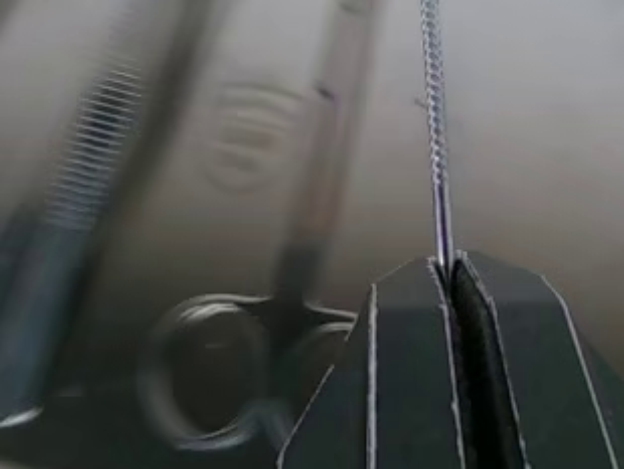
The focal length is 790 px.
**Question:** How far is the spot at pixel column 49, row 381 from me, looking through this camera?
Options: 31.1 cm | 14.4 cm
**Answer:** 14.4 cm

**Question:** What's the camera depth reading for the spot at pixel column 91, row 300?
Options: 22.9 cm | 14.8 cm | 35.4 cm
**Answer:** 14.8 cm

**Question:** What's the difference between how far the spot at pixel column 55, row 87 is and how far the spot at pixel column 272, row 353 is from the camera?
Options: 3.2 cm | 5.7 cm | 1.8 cm
**Answer:** 3.2 cm

